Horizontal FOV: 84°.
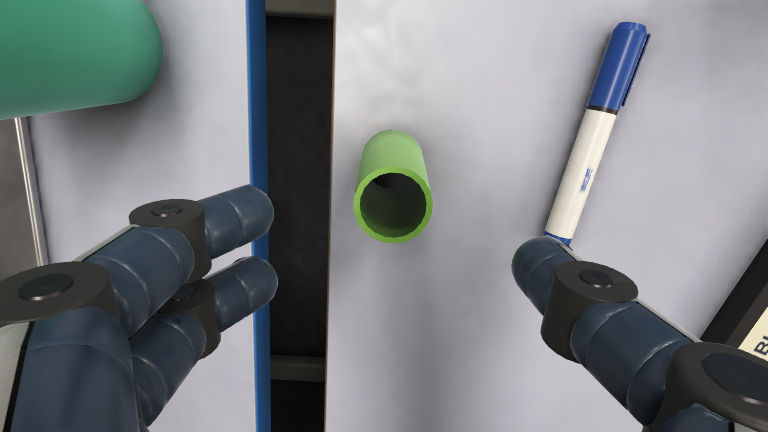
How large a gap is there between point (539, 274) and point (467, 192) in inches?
6.67

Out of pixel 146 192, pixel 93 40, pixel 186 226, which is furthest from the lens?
pixel 146 192

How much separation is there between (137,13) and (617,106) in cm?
27.3

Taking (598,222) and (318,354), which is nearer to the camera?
(598,222)

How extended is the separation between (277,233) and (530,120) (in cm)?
89.9

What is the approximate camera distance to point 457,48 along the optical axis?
25.7 centimetres

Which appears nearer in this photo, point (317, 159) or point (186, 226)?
point (186, 226)

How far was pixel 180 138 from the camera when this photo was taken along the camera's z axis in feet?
0.894

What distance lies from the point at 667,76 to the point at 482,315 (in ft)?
0.620

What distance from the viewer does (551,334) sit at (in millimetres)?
105

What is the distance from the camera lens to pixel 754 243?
11.19 inches

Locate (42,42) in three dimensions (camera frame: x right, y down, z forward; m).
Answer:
(-0.128, -0.065, 0.161)

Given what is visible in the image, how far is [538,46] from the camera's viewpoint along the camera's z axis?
0.839ft

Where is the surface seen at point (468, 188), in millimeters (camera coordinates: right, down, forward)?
(55, -18, 278)

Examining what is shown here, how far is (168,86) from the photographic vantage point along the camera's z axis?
10.42 inches

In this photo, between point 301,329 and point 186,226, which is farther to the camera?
point 301,329

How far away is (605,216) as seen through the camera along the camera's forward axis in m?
0.281

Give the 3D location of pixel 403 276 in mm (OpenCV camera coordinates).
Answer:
(13, 41, 294)

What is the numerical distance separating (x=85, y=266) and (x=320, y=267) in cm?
104.3

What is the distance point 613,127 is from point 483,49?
95mm

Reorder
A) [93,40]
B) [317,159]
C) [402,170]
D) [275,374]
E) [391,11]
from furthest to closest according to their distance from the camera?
[275,374], [317,159], [391,11], [93,40], [402,170]

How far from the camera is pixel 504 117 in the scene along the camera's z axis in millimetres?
266

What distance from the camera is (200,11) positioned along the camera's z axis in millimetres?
254
